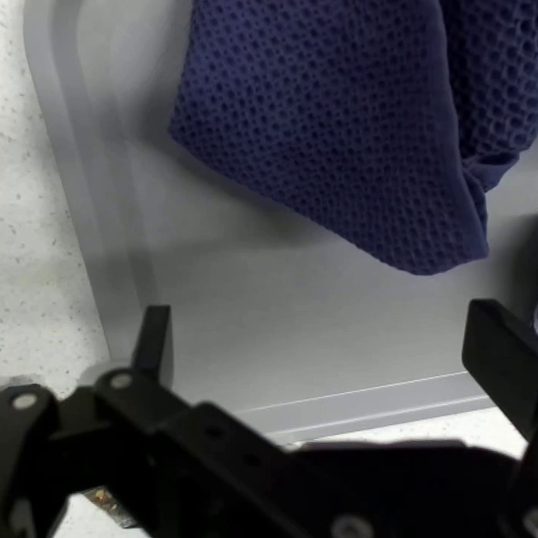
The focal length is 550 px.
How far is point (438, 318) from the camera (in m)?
0.338
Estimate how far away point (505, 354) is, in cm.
13.7
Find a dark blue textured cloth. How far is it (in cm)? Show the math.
Pixel: (330, 119)
Edge pixels: (172, 137), (536, 137)
Size in the image = 536 - 172 = 364 px
Real size ≈ 14.0 cm
Distance from the camera = focal length × real size / size in the image = 550 × 14.0 / 364 = 21.2 cm
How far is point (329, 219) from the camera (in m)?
0.245
